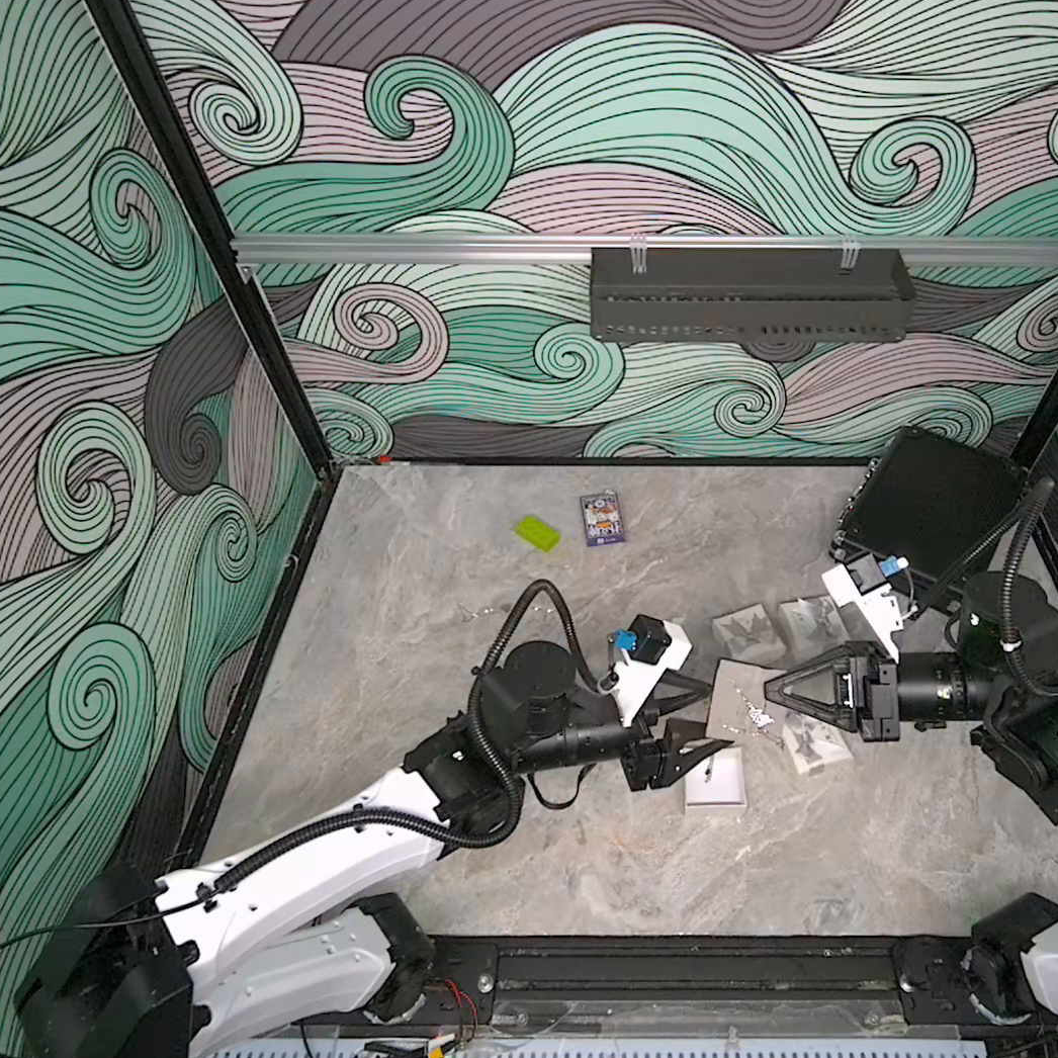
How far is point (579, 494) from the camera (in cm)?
119.2
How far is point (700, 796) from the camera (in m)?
0.877
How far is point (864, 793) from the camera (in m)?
0.879
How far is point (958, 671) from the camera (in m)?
0.586
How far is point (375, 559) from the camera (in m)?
1.110
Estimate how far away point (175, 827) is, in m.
0.893
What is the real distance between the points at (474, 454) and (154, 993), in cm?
94.1
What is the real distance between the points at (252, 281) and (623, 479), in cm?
60.6
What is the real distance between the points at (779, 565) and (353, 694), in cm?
62.3
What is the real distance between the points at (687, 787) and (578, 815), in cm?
13.2
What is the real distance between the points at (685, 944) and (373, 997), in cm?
31.9
